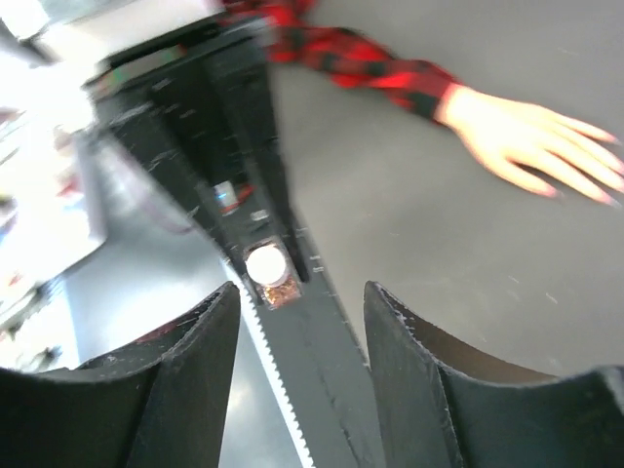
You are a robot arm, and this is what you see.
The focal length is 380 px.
(1) Would the white cap near <267, 267> go between two walls 3 centimetres apart?
Solution: Yes
(2) In this picture, how far from the camera is the red-and-black plaid sleeve? No need to be exact. Write numbers in words.
Solution: Fifty centimetres
(3) How far is the white cap near <267, 267> from where the picture was taken? No need to be exact. Write numbers in words.
Solution: Sixteen centimetres
